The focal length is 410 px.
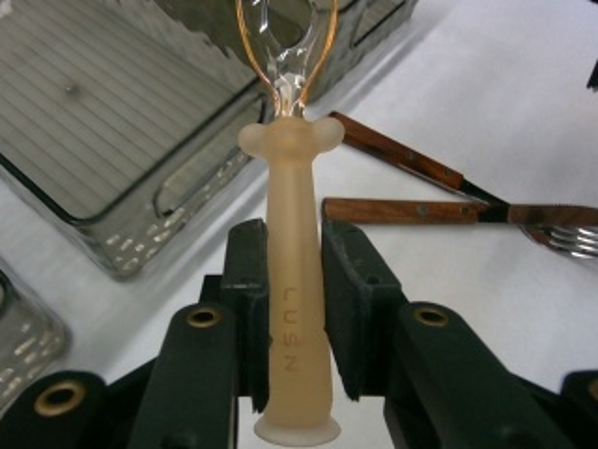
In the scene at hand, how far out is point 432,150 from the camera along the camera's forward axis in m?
0.29

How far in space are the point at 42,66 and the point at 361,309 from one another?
0.30 m

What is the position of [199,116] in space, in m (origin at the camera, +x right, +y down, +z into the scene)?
(-0.069, -0.074, 0.273)

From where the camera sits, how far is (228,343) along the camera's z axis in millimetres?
63

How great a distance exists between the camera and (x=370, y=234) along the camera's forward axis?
256 mm

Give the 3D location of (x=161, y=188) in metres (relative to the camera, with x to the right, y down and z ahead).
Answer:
(-0.062, -0.016, 0.178)

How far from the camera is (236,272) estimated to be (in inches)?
3.13

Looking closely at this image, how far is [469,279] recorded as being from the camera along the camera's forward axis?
254mm

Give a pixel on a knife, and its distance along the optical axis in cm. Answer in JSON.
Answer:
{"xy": [565, 216], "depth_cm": 27.8}

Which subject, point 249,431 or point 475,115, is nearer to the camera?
point 249,431

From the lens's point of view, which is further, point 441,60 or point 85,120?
point 441,60

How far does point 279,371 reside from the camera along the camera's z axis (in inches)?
3.37

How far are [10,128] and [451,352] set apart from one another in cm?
28.9

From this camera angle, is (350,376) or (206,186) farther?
(206,186)

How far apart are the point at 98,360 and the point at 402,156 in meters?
0.22

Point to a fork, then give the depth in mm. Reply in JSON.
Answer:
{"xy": [587, 242], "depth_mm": 270}

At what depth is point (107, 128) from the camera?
0.26 m

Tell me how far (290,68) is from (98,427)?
79 millimetres

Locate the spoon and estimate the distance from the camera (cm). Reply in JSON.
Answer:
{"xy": [292, 188], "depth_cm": 8.7}

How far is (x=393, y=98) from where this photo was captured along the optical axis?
0.31 m
